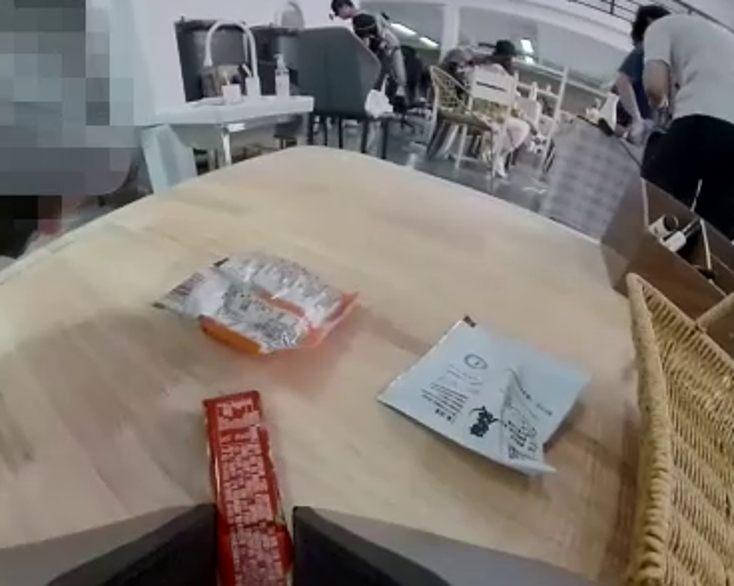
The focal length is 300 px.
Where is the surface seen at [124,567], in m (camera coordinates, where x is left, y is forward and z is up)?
(0.050, 0.035, -0.062)

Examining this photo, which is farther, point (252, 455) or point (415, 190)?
point (415, 190)

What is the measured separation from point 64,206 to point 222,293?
9.3 centimetres

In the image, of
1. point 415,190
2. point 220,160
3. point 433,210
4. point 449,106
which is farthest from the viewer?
point 449,106

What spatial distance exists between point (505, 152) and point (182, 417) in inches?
123.15

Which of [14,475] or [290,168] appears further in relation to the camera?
[290,168]

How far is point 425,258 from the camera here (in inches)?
10.75

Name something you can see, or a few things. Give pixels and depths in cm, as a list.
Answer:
- stick [240, 473]: 9.4 cm

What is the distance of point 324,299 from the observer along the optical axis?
175 mm

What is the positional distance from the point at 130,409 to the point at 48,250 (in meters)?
0.257

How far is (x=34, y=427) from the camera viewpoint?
7.8 cm

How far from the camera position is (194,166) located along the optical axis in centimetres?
168.6

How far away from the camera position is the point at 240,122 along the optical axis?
2.912 ft

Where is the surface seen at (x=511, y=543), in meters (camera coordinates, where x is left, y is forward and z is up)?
(-0.068, 0.101, -0.095)

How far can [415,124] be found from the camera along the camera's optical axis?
3989 millimetres

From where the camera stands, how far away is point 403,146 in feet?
10.316

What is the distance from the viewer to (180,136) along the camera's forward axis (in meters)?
0.978

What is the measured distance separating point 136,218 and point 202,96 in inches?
77.92
